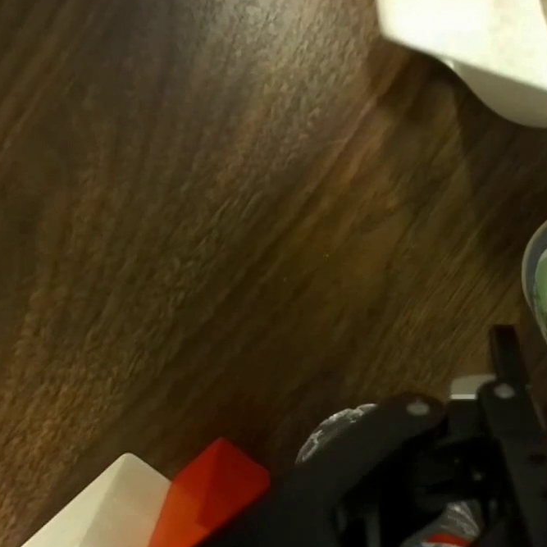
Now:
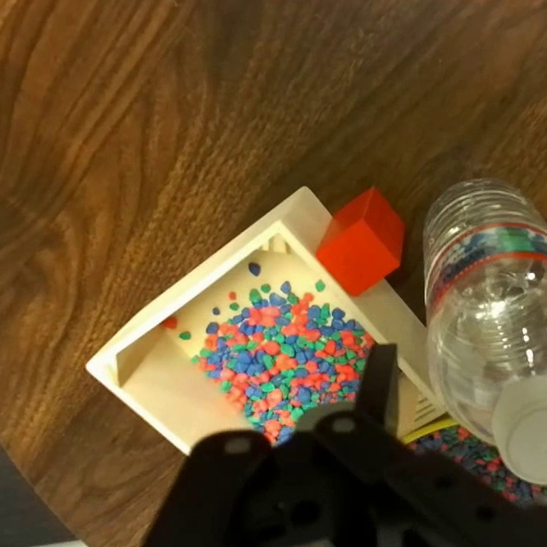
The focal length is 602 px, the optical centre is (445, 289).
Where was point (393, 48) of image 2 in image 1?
[222, 274]
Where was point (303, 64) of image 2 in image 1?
[103, 308]
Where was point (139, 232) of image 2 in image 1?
out of view
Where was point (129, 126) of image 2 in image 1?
out of view
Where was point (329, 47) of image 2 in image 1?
[135, 284]
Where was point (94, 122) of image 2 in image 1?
out of view
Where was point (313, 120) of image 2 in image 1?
[127, 371]
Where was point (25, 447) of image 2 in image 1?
out of view
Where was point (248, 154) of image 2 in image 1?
[41, 427]
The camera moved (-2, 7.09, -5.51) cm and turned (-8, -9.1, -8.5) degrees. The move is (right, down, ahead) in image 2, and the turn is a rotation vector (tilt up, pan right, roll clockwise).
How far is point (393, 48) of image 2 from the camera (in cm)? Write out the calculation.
Same point in image 1: (222, 274)
Lens distortion: small
With the camera's turn undone = (222, 274) rotated by (8, 9.1, 8.5) degrees = (333, 167)
Shift in y = 167 − 48 = 119 px
Pixels from centre = 167 − 289 = -122 px
Depth = (focal length × move down − pixels from centre × move ahead) / shift = (602 × 7.09 − (-122) × (-5.51)) / 119 = (4268.18 − 672.22) / 119 = 3595.96 / 119 = 30.2 cm
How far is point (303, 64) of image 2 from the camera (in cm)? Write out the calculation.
Same point in image 1: (103, 308)
Lens distortion: small
With the camera's turn undone = (103, 308) rotated by (8, 9.1, 8.5) degrees = (224, 184)
Shift in y = 184 − 64 = 120 px
Pixels from centre = 184 − 289 = -105 px
Depth = (focal length × move down − pixels from centre × move ahead) / shift = (602 × 7.09 − (-105) × (-5.51)) / 120 = (4268.18 − 578.55) / 120 = 3689.63 / 120 = 30.7 cm
